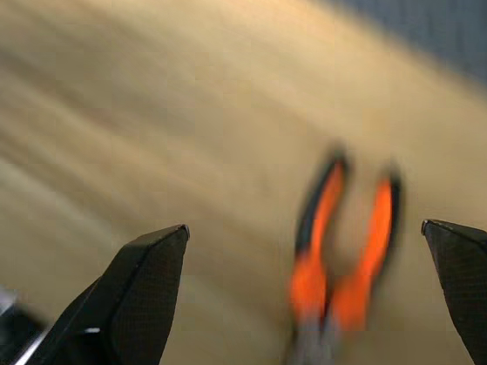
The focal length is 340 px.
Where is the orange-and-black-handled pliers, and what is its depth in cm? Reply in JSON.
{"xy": [324, 316], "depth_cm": 17.1}
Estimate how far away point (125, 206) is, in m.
0.191
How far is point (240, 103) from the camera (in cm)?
22.8
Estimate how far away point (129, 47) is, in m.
0.230
